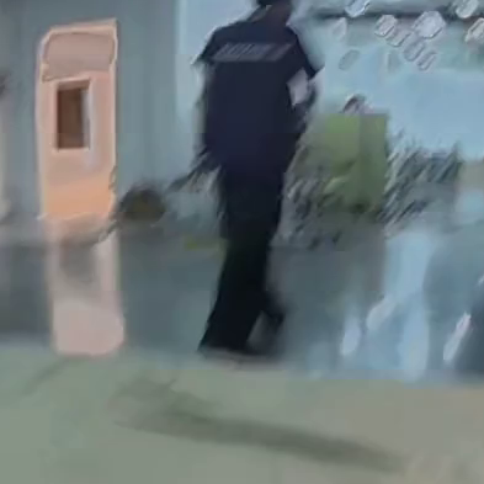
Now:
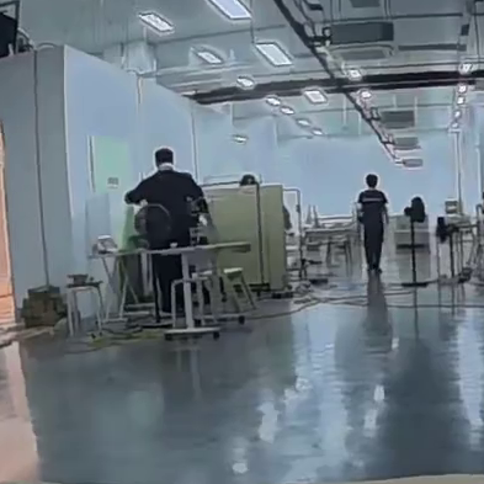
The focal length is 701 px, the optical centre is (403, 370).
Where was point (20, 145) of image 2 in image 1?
[131, 49]
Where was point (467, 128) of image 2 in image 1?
out of view
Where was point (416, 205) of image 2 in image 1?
out of view
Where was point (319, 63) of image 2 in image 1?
out of view
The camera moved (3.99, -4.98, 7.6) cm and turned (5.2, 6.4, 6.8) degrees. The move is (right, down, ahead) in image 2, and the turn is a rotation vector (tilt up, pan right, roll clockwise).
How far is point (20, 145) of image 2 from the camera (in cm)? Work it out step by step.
In image 1: (131, 49)
Lens distortion: too large to triangulate
Depth ≈ 640.5 cm
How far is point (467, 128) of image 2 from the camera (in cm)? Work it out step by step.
In image 1: out of view, so can't triangulate
Depth ≈ 697.9 cm
